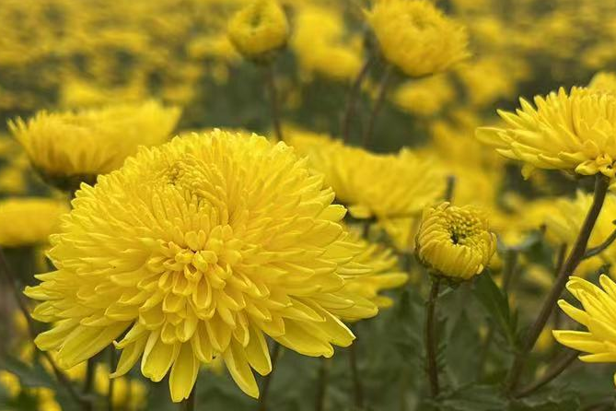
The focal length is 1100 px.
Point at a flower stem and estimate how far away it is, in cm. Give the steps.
Position in the image: (557, 285)
Opposite edges: (507, 390), (610, 180)
Apparent span = sqrt((610 - 507)^2 + (390 - 180)^2) = 234 px
True span ≈ 5.6 cm
Depth = focal length * true span / apparent span = 1100 * 5.6 / 234 = 26.3 cm
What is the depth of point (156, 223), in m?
0.237
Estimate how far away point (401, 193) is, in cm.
32.6
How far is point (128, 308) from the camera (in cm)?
23.8
